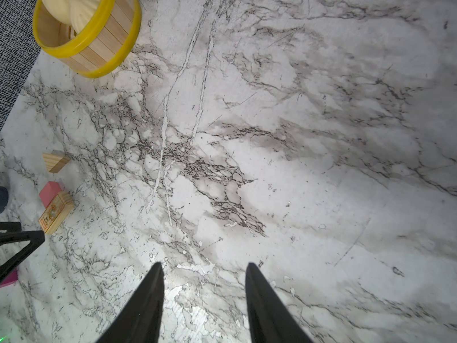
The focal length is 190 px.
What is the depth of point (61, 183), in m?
0.325
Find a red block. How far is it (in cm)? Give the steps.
Location: (52, 188)
Edge pixels: (41, 200), (57, 183)
Size in the image = sqrt((57 - 41)**2 + (200 - 183)**2) = 23 px
Physical size ~ 3.7 cm
Distance = focal length * physical size / size in the image = 190 * 3.7 / 23 = 30.6 cm
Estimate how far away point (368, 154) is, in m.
0.187
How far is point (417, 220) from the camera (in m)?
0.168
